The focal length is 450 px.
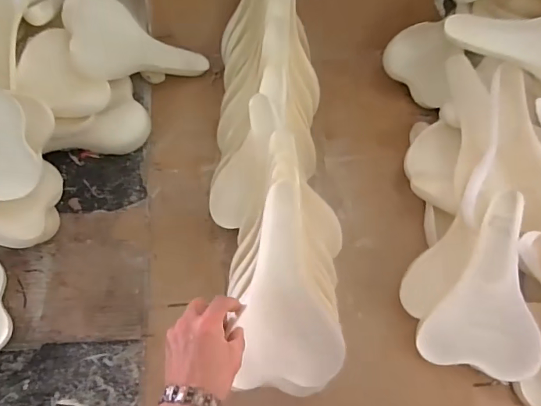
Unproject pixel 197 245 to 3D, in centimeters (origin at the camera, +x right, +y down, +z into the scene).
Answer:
(-12.6, 7.4, 76.3)

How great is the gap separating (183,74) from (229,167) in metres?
0.266

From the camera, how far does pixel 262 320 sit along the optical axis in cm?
57.8

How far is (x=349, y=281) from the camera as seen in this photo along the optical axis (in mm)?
727

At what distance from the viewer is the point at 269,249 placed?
59.1 cm

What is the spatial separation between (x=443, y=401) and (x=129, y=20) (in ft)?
2.605

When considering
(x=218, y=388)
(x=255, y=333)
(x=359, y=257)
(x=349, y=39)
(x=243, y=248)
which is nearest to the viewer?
(x=218, y=388)

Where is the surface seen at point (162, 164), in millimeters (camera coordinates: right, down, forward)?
(-198, -67, 817)

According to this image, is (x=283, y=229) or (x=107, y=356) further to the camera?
(x=107, y=356)

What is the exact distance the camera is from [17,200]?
671mm

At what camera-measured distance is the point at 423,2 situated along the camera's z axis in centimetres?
94.3

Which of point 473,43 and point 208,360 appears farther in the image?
point 473,43

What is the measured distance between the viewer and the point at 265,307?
58.2 cm

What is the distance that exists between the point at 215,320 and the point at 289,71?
0.467 m

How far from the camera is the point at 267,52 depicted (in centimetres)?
75.5

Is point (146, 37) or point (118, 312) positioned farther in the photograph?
point (146, 37)

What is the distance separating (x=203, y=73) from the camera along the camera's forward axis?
35.37 inches

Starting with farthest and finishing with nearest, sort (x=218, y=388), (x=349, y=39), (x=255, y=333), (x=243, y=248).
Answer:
(x=349, y=39)
(x=243, y=248)
(x=255, y=333)
(x=218, y=388)

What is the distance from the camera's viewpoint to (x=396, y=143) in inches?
33.39

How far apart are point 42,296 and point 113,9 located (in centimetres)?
49.4

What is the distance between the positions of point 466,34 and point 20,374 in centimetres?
84.5

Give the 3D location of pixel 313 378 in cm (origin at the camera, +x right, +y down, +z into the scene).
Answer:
(5.2, 21.9, 55.7)

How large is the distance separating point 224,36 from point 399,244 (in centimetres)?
49.1
